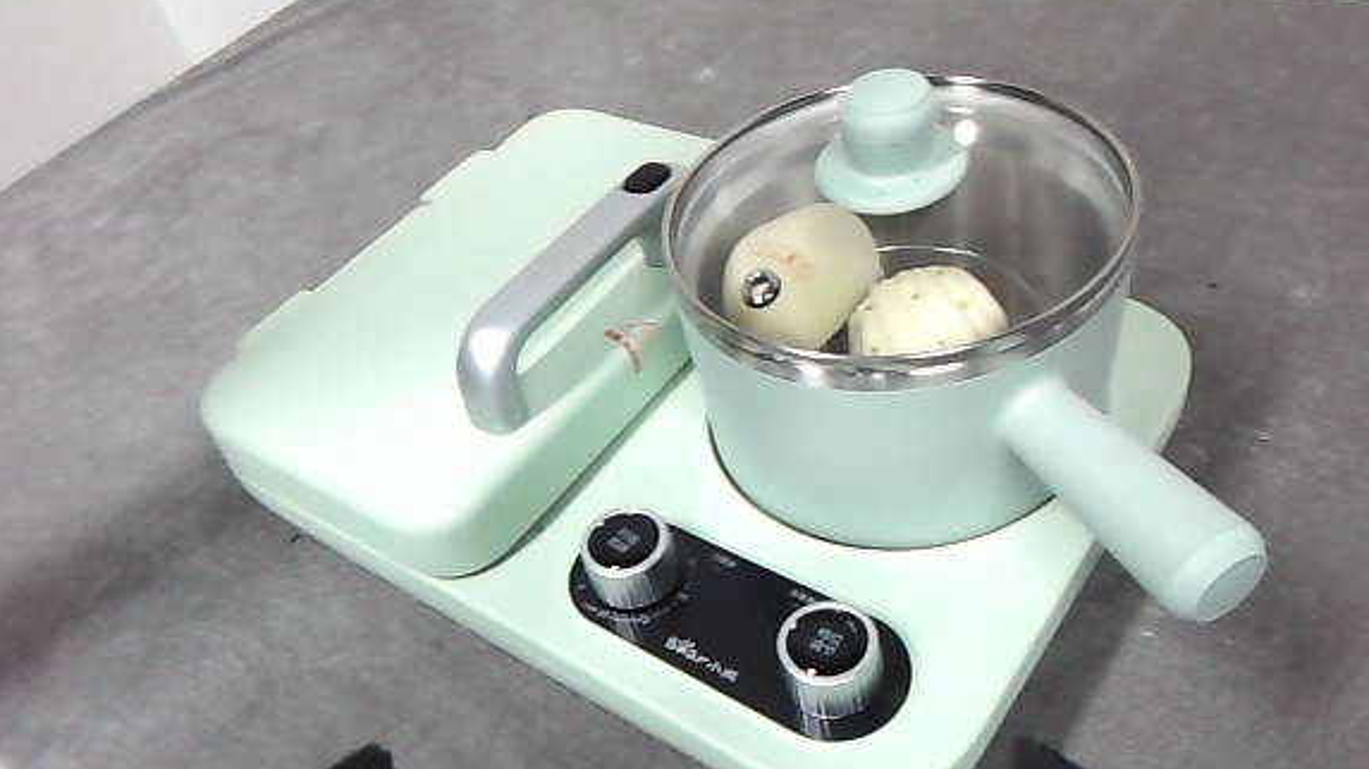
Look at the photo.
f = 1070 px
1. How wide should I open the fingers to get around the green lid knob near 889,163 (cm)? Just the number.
4.0
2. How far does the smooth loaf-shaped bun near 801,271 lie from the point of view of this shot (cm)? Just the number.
37.2
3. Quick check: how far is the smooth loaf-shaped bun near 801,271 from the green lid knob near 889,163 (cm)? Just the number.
5.1
